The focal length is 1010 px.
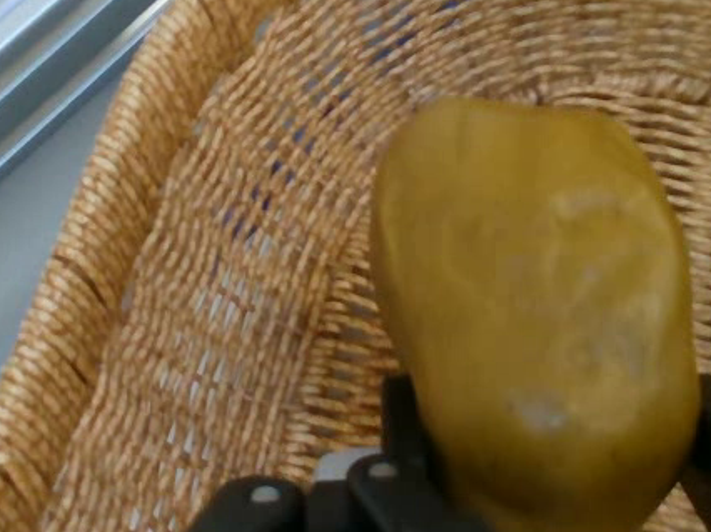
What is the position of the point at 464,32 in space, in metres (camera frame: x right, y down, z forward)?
(0.032, -0.068, 0.291)

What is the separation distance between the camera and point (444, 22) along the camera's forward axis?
0.948 feet

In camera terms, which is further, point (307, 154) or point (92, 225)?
point (307, 154)

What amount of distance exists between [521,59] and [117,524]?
0.171 metres

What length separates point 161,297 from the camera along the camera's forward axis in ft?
0.796

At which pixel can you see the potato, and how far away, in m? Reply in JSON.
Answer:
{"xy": [538, 332], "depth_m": 0.150}

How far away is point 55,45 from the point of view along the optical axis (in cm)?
37.3

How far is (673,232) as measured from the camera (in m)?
0.161

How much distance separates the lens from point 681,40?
0.293 meters

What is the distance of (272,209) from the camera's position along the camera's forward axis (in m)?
0.275

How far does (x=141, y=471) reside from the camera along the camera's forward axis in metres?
0.238

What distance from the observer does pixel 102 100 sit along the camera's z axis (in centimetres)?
41.8

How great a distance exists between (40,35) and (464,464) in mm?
278

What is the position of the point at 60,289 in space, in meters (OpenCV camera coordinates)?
(-0.060, 0.005, 0.208)

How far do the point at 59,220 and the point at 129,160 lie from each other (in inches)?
10.51

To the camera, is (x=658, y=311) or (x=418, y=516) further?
(x=658, y=311)

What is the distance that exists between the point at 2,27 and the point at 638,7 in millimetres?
221

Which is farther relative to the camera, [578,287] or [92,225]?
[92,225]
